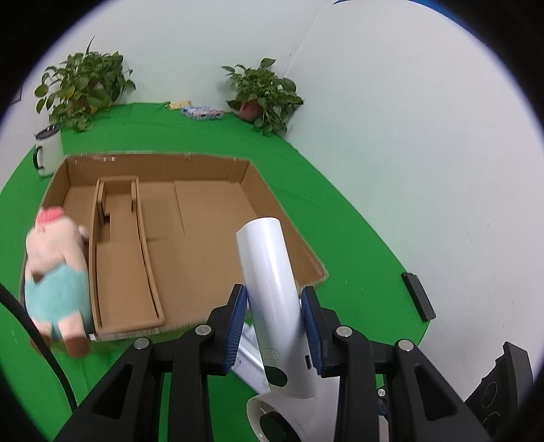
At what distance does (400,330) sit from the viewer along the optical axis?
0.407 m

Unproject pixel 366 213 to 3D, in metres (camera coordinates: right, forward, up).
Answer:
(0.353, 0.751, 0.088)

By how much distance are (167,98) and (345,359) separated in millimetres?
1340

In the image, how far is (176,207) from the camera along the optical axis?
392 mm

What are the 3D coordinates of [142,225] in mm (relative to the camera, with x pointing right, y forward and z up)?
(-187, 256, 15)

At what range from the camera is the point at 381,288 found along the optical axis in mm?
493

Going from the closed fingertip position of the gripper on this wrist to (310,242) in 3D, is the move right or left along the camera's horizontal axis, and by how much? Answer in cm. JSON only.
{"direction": "right", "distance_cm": 8.9}

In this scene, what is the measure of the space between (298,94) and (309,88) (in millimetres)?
89

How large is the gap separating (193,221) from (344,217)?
498 mm

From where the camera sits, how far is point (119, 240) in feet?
0.804

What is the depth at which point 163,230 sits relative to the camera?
1.119 feet

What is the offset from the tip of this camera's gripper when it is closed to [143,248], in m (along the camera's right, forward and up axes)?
(-0.172, 0.108, 0.018)

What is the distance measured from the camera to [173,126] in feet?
2.302

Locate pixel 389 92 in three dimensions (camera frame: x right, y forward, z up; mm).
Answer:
(440, 573, 549)

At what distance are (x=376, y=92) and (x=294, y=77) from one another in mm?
594

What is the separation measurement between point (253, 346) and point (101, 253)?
245mm

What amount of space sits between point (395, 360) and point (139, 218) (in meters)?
0.323

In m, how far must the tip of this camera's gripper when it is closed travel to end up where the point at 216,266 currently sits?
0.229

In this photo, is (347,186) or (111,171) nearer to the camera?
(111,171)

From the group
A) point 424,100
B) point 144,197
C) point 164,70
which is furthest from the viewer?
point 164,70

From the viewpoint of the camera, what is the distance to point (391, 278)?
54.7 cm

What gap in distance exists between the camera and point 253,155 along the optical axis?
749 mm

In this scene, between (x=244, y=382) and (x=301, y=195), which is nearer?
(x=244, y=382)

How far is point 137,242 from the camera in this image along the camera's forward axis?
0.252m

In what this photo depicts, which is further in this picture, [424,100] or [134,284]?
[424,100]

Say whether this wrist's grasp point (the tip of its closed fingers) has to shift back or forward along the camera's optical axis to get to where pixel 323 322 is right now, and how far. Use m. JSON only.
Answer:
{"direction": "back", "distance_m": 0.044}

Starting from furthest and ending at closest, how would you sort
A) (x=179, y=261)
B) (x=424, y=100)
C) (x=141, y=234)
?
(x=424, y=100), (x=179, y=261), (x=141, y=234)
